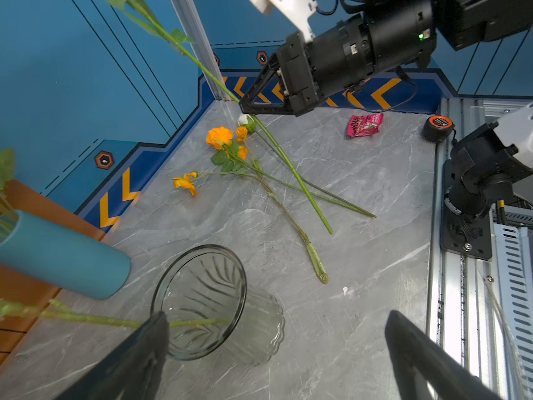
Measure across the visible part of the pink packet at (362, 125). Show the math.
Actual size: about 7.8 cm
Edge pixels: (348, 126), (380, 124)
Size in pixels = sqrt((380 - 348)^2 + (126 - 124)^2) = 32 px
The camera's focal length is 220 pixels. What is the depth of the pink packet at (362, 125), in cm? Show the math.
Depth = focal length * actual size / size in pixels = 220 * 7.8 / 32 = 53.6 cm
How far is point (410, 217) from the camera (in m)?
0.44
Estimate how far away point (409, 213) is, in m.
0.44
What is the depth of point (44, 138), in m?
0.47
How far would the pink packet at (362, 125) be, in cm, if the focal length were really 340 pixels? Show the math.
Depth = focal length * actual size / size in pixels = 340 * 7.8 / 32 = 82.9 cm
